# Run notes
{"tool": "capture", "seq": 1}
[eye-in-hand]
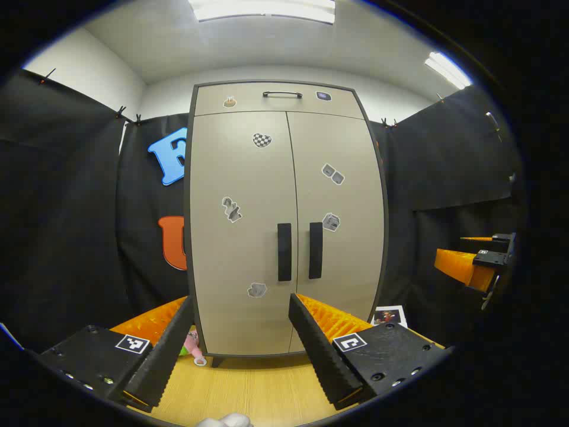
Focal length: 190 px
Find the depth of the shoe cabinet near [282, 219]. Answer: The camera is 43.7 centimetres from the shoe cabinet near [282, 219].
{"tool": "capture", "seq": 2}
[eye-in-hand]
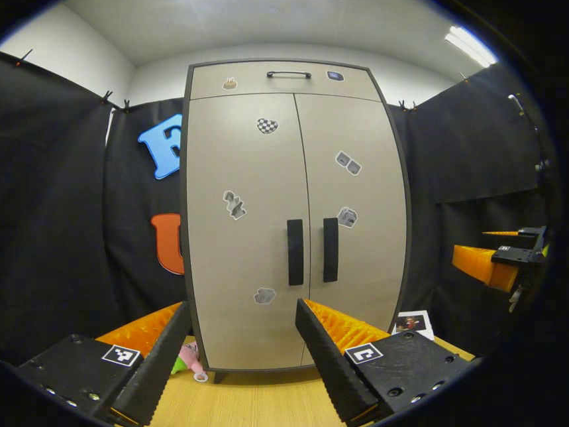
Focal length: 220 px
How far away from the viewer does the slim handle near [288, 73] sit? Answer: I'd say 43.6 centimetres.
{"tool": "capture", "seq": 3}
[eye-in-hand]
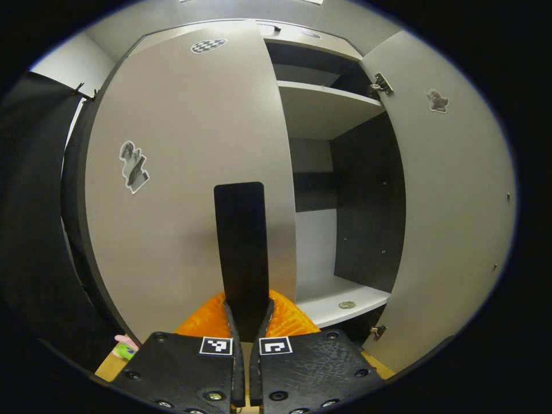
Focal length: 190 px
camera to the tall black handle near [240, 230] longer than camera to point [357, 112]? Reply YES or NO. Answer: NO.
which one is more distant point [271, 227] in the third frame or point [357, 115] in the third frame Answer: Point [357, 115] in the third frame is further.
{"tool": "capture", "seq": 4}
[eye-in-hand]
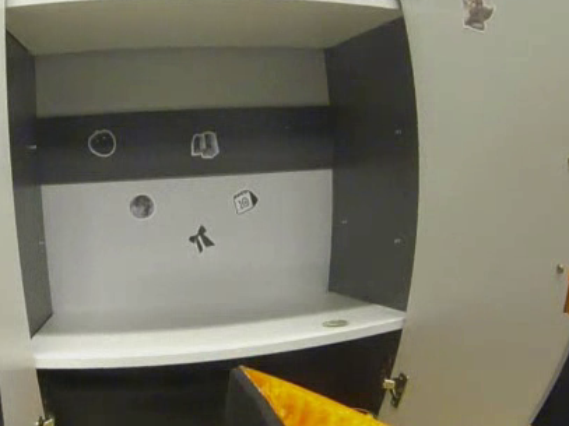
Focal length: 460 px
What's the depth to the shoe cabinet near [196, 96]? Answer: It's 67.2 centimetres away.
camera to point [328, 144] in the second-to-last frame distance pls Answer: It's 52.2 centimetres away.
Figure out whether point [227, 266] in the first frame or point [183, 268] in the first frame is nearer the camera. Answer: Point [227, 266] in the first frame sits closer.
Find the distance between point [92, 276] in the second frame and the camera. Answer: It's roughly 57.9 centimetres from the lens.
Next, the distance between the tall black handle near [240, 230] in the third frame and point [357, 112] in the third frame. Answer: 34.2 centimetres
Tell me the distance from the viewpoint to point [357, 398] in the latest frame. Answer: 62.6 centimetres from the camera.
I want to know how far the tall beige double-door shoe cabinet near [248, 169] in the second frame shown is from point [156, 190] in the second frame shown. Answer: It's about 69.0 centimetres.
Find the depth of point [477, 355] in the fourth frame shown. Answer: Roughly 40.7 centimetres.
